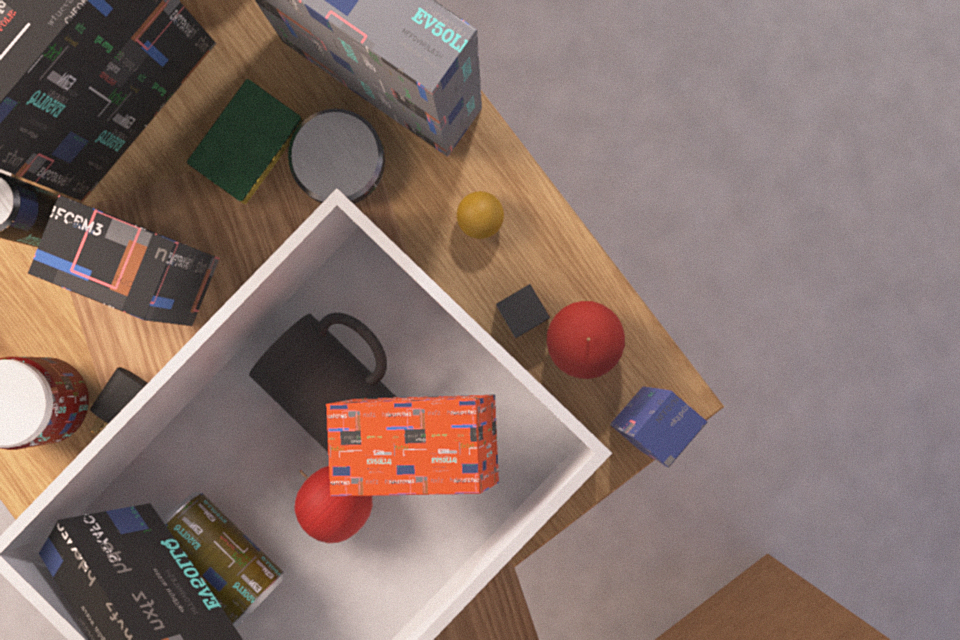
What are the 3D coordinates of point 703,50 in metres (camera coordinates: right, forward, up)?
(0.341, 2.054, 0.411)

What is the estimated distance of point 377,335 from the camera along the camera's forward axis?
1.23 m

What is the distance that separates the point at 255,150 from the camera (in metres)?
1.21

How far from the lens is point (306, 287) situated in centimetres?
122.8

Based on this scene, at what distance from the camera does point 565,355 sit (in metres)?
1.17

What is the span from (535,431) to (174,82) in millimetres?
454

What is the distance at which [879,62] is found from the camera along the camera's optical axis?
205.0 cm

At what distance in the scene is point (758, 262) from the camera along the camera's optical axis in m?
2.04

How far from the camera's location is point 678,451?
1.02 metres

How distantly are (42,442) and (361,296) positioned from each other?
11.98 inches

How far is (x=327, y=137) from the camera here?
47.26 inches

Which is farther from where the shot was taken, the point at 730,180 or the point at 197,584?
the point at 730,180

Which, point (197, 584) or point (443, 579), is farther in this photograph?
point (443, 579)

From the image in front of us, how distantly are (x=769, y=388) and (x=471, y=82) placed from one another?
1.10 metres

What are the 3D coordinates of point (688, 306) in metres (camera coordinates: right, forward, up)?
(0.316, 2.042, 0.020)

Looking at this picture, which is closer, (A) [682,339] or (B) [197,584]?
(B) [197,584]

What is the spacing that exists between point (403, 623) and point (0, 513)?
1.06 meters
